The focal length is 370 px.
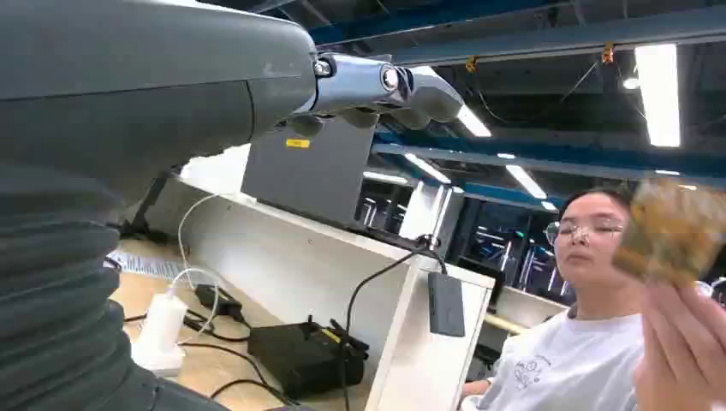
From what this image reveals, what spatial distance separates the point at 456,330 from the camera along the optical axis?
403mm
